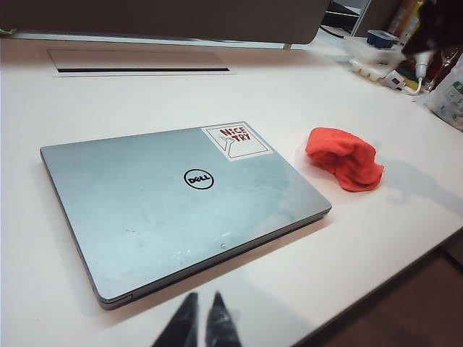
Find the true width of the orange-red rag.
3.0 inches
Need the closer of the orange-red rag and the silver-grey laptop to the camera.
The silver-grey laptop
What's the grasp width for the dark oval logo?
1.6 inches
The white tray and the dark oval logo: which one is nearer to the camera?
The dark oval logo
In the real world, how long is the orange-red rag?
5.9 inches
